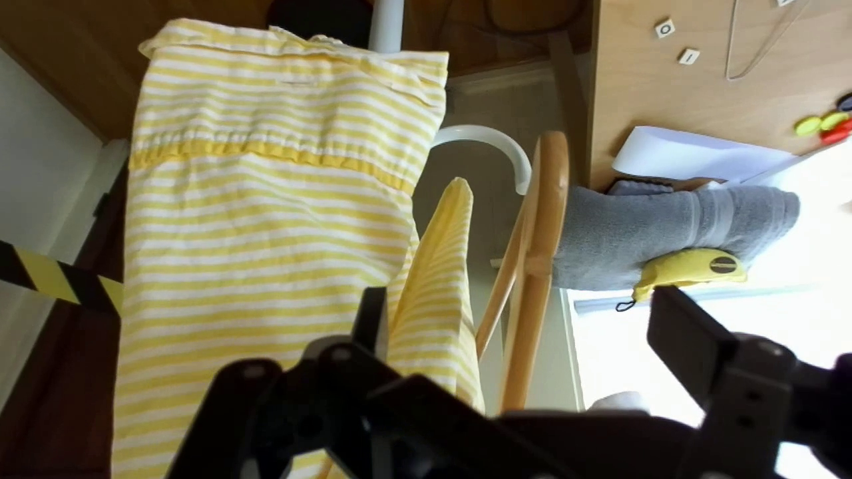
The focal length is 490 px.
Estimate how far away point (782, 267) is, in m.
0.994
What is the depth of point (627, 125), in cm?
71.2
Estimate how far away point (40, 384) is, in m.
1.306
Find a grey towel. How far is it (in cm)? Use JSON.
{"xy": [622, 230], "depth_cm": 79.8}
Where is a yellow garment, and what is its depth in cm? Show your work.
Position in the image: (285, 128)
Endpoints: (125, 248), (464, 262)
Size in the image = sqrt((464 - 125)**2 + (262 - 248)**2) = 339 px
Real size ~ 16.1 cm
Distance = focal length * real size / size in the image = 490 * 16.1 / 339 = 23.3 cm
